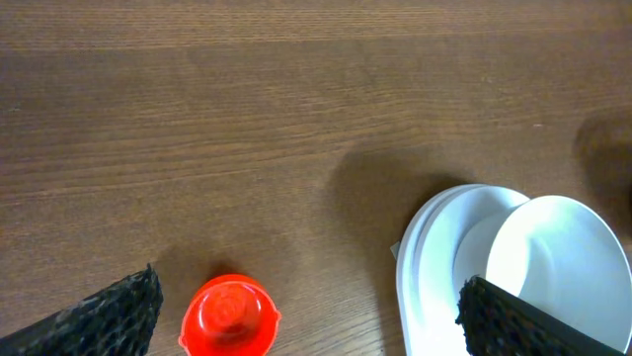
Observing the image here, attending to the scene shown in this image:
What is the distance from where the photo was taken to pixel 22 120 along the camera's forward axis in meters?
0.215

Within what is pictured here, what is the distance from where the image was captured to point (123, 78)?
0.775 ft

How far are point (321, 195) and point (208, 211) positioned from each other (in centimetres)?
8.7

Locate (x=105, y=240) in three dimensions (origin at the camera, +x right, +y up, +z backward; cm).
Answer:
(-14.4, -4.2, -21.7)

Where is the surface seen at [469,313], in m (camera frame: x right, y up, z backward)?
(0.046, -0.041, -0.096)

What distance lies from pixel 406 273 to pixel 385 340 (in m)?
0.060

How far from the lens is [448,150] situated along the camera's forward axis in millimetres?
299

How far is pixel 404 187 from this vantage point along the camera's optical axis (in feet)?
0.922

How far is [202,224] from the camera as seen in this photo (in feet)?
0.768

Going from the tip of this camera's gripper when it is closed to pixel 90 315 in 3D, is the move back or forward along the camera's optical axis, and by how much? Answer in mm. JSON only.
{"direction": "back", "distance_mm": 29}

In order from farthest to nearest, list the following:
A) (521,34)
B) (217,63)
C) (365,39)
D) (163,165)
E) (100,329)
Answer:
(521,34) > (365,39) > (217,63) > (163,165) > (100,329)

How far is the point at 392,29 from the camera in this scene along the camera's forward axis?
305 mm

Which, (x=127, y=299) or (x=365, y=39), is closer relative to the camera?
(x=127, y=299)

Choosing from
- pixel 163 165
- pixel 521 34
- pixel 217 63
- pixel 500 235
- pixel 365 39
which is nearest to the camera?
pixel 500 235

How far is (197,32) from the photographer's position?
0.839 ft

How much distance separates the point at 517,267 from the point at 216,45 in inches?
11.65

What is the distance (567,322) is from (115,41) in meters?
0.398

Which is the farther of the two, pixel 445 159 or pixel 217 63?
pixel 445 159

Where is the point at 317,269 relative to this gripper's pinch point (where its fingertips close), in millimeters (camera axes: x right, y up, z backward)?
(1, -37, -155)

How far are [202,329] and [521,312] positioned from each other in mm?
199

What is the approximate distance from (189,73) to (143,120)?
50 millimetres

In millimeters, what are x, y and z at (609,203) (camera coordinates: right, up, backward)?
(315, -26, -342)

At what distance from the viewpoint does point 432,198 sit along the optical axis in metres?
0.268

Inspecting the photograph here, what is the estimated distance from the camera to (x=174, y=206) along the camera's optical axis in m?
0.231

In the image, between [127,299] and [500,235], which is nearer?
[127,299]

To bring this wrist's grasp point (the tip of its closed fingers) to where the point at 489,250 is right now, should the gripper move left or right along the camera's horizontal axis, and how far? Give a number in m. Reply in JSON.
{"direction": "right", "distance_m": 0.106}

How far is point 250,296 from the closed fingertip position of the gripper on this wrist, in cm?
13.6
